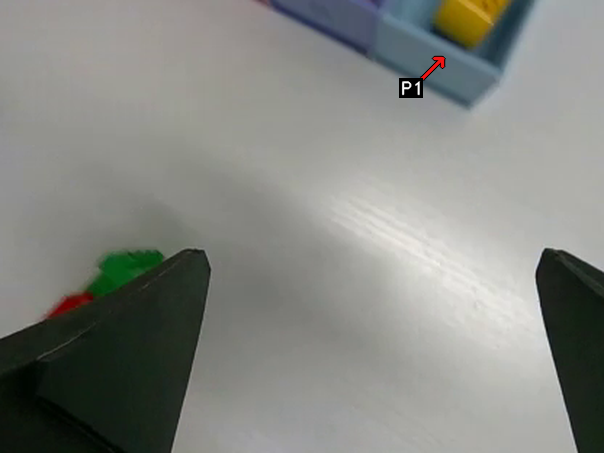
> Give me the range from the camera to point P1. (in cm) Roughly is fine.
32 centimeters
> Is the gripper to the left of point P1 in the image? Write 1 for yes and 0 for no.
1
